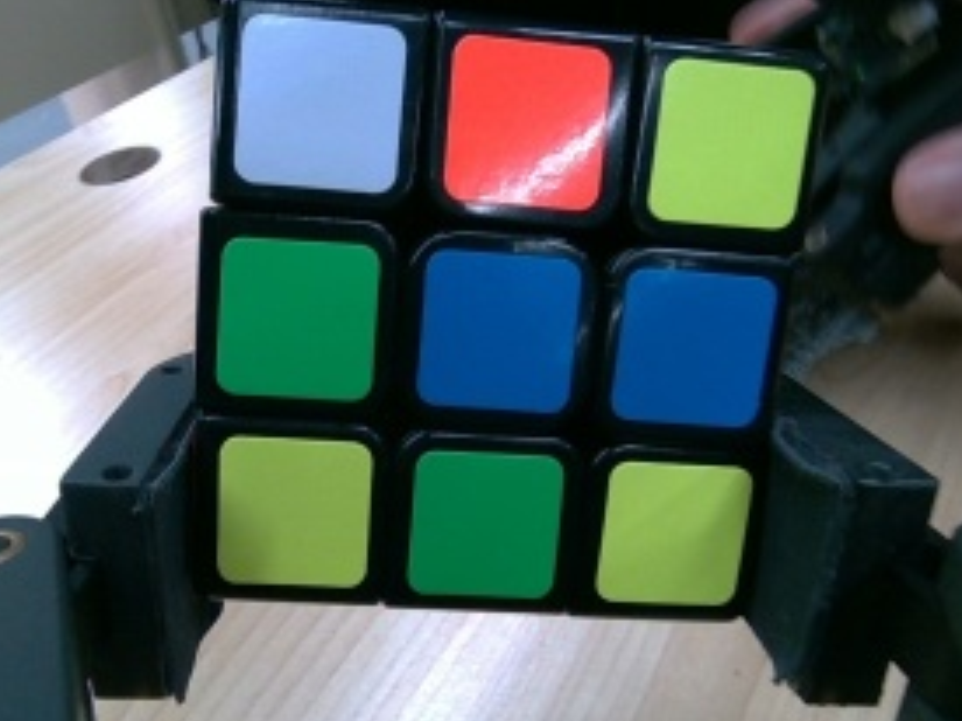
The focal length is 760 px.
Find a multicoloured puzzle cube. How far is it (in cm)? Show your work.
Pixel: (505, 222)
Endpoints: (469, 606), (525, 24)
Size in pixels = sqrt((525 - 469)^2 + (606 - 24)^2) = 585 px
Physical size ≈ 6.3 cm
Distance = focal length * physical size / size in pixels = 760 * 6.3 / 585 = 8.2 cm
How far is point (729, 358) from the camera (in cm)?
8.2
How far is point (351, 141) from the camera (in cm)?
7.9
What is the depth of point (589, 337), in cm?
8.1
